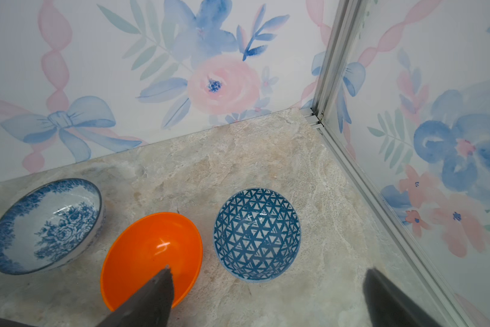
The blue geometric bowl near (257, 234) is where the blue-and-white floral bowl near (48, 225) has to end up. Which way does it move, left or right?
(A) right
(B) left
A
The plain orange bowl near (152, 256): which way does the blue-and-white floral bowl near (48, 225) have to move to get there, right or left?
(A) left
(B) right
B
